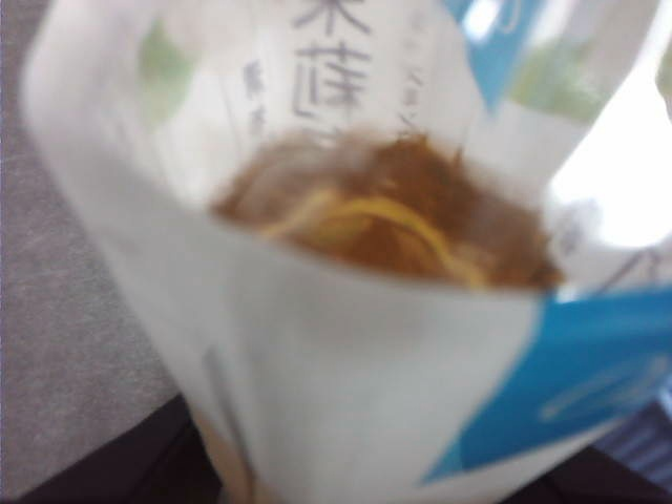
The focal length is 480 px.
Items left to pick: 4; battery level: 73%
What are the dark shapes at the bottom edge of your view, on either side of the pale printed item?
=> Your gripper's fingers.
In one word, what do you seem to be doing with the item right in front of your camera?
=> Grasping
Estimate depth: the bottle at x=347, y=316. (Unit: m)
=> 0.191
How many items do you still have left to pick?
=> There are 4 items left to pick.
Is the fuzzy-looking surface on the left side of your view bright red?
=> No, it's grey.
